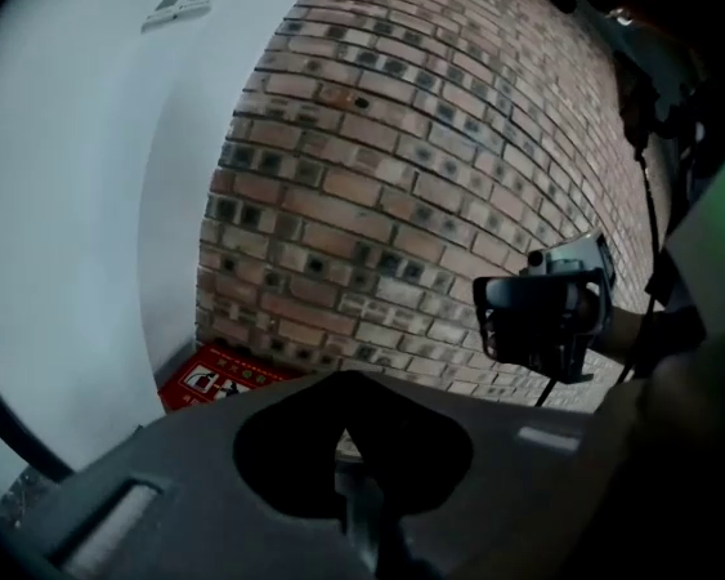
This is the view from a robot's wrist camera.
please estimate depth for the fire extinguisher box seen at 224,378
approx. 0.370 m
Estimate how far the fire extinguisher box seen at 224,378 lies from pixel 520,262 in the physical scene.
approx. 0.809 m
How far does pixel 484,170 lie from the point of view of this shot?
approx. 0.371 m
